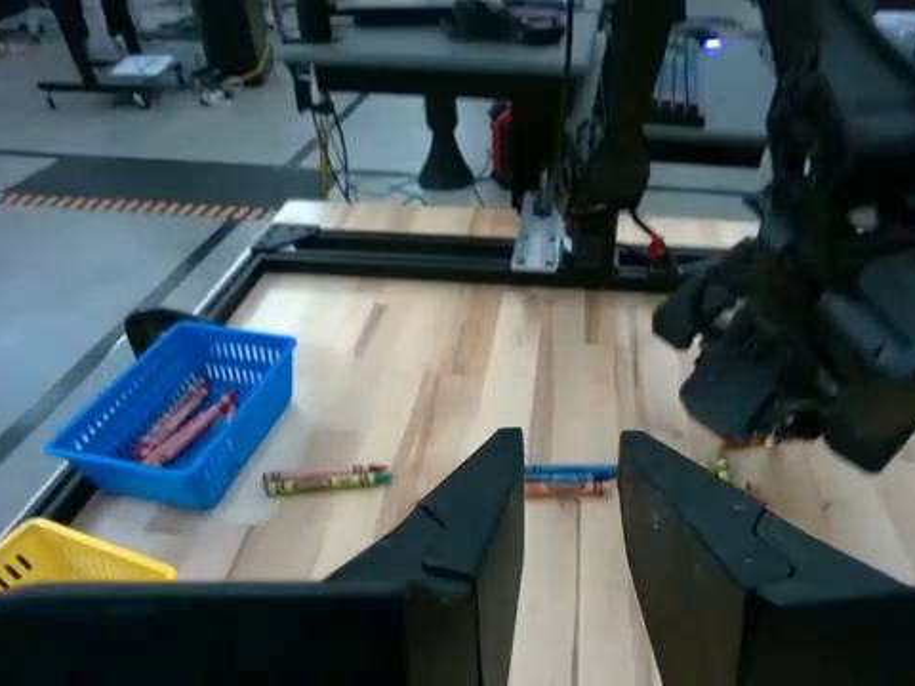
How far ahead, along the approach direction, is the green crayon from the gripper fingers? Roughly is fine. 295 mm
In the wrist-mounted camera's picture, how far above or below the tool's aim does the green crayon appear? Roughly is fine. Down: 194 mm
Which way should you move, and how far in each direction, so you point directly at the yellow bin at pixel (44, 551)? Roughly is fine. Left: 298 mm / down: 187 mm
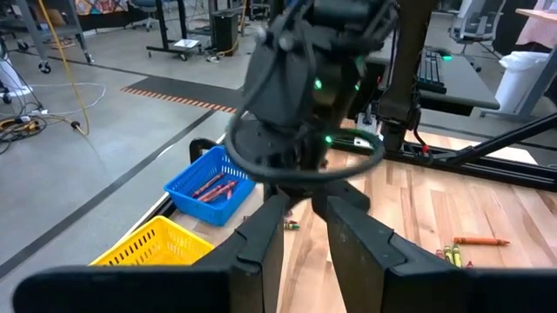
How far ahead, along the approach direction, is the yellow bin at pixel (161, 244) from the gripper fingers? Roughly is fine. 248 mm
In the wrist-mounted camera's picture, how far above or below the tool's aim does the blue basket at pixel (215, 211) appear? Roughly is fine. Down: 170 mm
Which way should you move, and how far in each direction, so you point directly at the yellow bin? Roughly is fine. Left: 187 mm / down: 204 mm
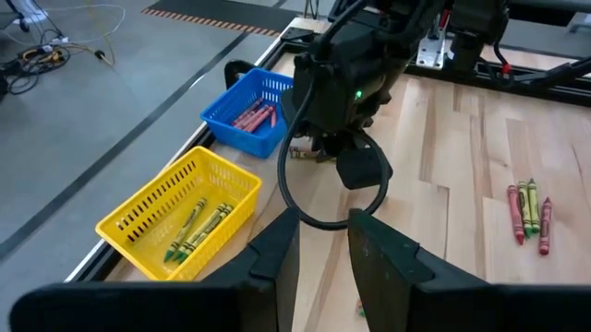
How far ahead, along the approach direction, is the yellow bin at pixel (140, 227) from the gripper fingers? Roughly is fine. 214 mm
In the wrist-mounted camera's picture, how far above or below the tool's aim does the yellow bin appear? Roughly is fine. Down: 132 mm
